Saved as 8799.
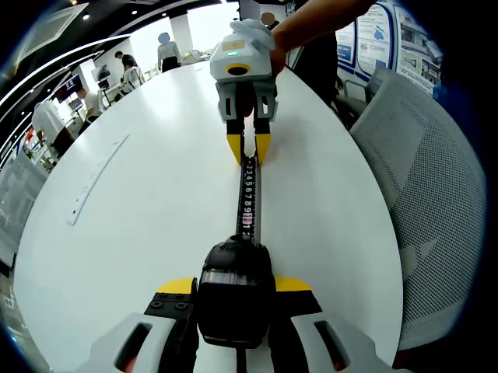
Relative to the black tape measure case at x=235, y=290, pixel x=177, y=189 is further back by 163 mm.
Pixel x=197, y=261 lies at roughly 172 mm from the camera.
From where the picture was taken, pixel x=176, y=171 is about 262 mm away.
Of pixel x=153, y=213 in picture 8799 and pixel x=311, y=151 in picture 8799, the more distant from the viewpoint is pixel x=311, y=151 in picture 8799.
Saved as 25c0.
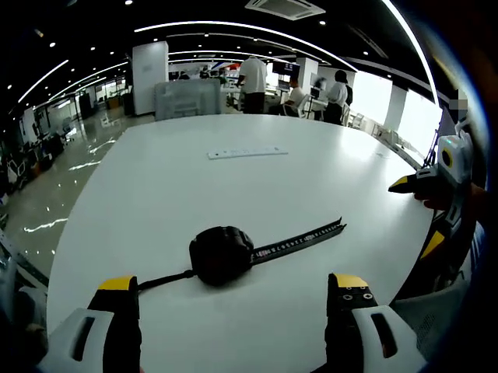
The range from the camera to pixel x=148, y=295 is 190 mm.
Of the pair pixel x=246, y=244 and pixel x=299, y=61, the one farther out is pixel x=299, y=61.
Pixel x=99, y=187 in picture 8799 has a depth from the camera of 274 mm.
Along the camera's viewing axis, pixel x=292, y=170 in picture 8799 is 237 mm out.
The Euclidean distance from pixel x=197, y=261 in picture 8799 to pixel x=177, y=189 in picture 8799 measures 116 mm.
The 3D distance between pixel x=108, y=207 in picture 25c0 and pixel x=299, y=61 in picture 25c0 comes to 6264 mm.
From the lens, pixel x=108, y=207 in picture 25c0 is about 311 mm away.
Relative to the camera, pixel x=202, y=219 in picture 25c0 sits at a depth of 313 mm.
